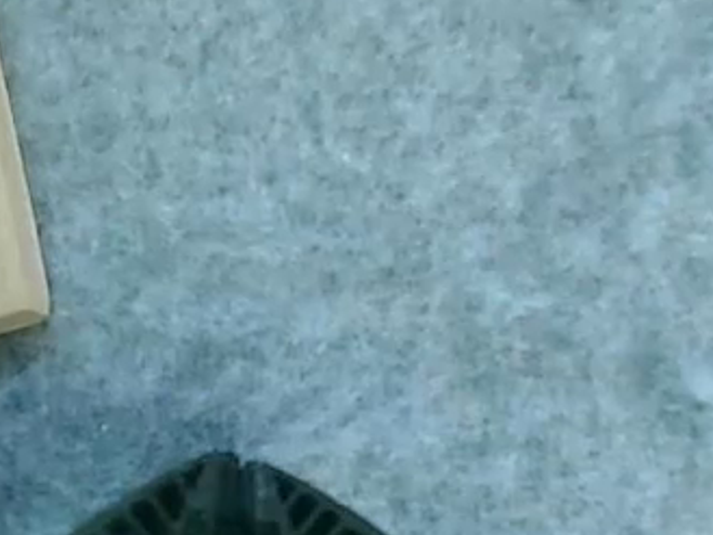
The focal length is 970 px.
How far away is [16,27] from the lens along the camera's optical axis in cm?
15.0

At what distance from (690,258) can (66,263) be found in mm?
89

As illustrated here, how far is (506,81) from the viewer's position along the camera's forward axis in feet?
0.470

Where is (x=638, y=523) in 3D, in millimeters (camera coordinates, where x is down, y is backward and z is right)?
(34, -132, 37)

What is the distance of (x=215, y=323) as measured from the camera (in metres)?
0.140

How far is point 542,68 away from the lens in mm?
143

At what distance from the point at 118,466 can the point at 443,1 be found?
83mm

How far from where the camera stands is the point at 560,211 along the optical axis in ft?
0.458

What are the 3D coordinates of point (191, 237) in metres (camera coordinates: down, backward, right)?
(-0.004, -0.142, -0.024)

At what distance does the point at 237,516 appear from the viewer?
117mm

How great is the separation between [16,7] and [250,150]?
1.74 inches

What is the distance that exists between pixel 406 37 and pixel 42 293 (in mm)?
65

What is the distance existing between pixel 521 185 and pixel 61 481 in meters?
0.078

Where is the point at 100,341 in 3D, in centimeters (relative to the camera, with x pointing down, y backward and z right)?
(1.1, -14.1, -3.7)

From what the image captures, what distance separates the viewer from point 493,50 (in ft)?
0.473

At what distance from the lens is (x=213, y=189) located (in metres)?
0.143

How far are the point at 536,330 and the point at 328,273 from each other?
0.030 m

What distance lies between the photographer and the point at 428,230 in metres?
0.140
